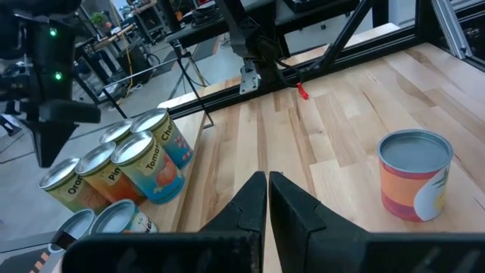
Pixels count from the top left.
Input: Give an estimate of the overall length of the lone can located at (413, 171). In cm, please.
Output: About 10.4 cm.
